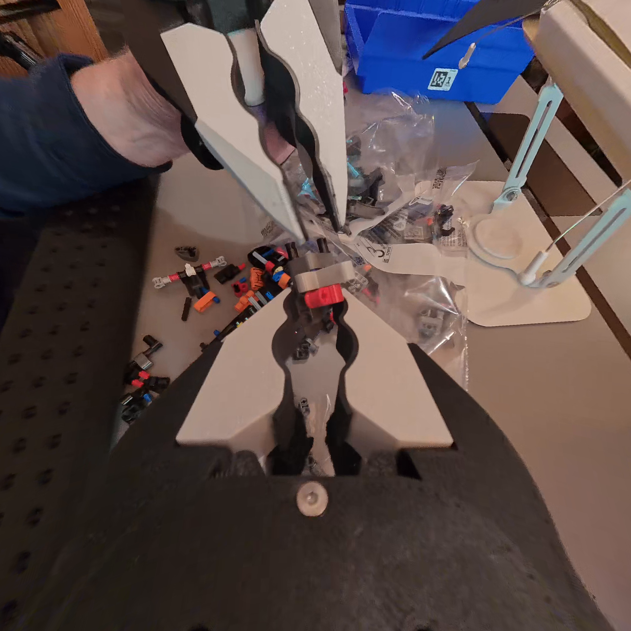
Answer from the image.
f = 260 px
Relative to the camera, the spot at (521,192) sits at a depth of 38 centimeters.
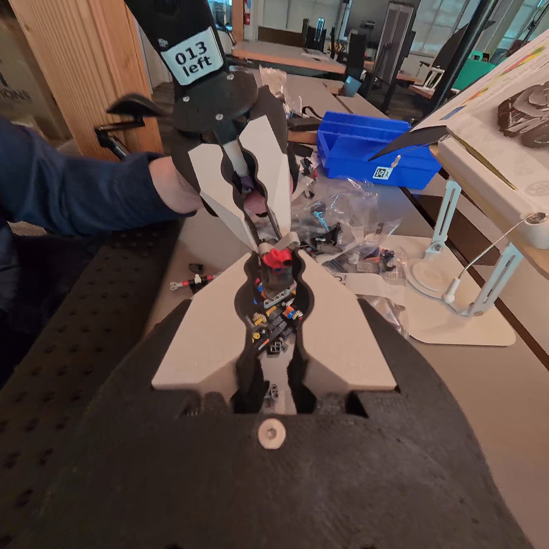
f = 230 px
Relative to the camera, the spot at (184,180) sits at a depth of 28 centimeters.
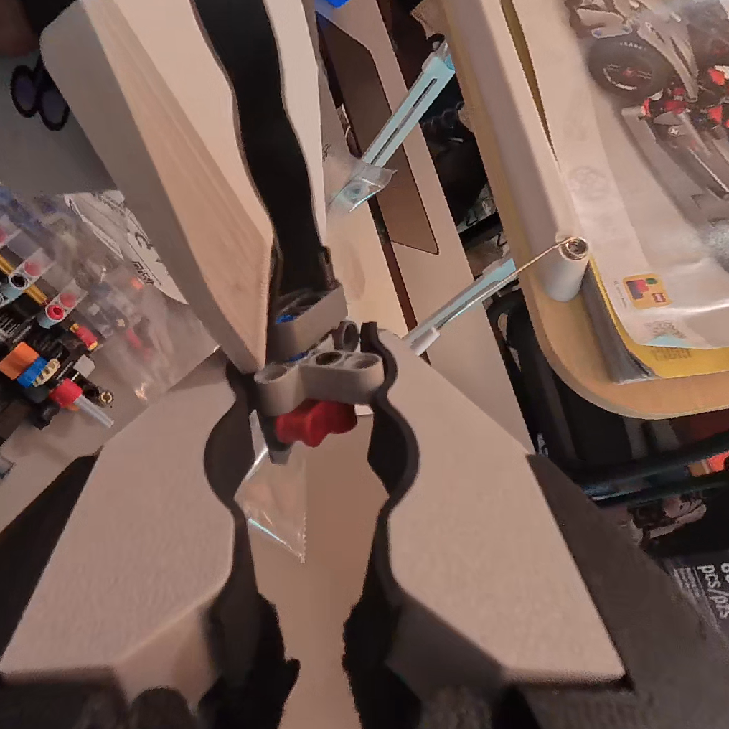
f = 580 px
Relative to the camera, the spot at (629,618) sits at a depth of 7 centimeters.
